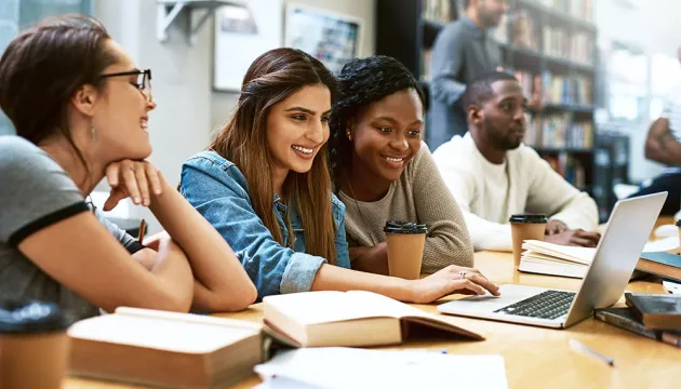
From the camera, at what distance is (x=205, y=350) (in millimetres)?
833

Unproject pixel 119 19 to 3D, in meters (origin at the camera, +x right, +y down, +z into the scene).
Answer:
(-0.97, -0.76, 3.33)

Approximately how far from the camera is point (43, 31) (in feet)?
3.91

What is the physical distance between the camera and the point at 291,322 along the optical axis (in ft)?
3.38

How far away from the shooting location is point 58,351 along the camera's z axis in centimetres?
62

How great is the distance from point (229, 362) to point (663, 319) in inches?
26.5

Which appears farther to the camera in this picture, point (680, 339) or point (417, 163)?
point (417, 163)

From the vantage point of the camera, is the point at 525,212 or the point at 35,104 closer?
the point at 35,104

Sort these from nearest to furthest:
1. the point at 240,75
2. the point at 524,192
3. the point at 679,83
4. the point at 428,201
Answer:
the point at 428,201, the point at 524,192, the point at 240,75, the point at 679,83

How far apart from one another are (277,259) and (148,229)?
2.10 m

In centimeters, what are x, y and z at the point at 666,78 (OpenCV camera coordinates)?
(259, -92, 606)

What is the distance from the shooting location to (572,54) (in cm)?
621

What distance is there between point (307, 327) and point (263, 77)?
81 cm

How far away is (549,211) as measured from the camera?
3.20 m

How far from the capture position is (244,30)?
158 inches

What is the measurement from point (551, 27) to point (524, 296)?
498cm

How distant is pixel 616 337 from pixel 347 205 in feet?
3.15

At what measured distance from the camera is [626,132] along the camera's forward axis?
6.20 metres

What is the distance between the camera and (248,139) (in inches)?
65.7

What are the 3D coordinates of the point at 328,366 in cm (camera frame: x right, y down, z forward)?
(-1, 20, 89)

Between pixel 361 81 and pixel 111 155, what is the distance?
851 mm

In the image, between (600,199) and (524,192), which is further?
(600,199)

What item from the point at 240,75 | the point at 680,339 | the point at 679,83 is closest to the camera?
the point at 680,339
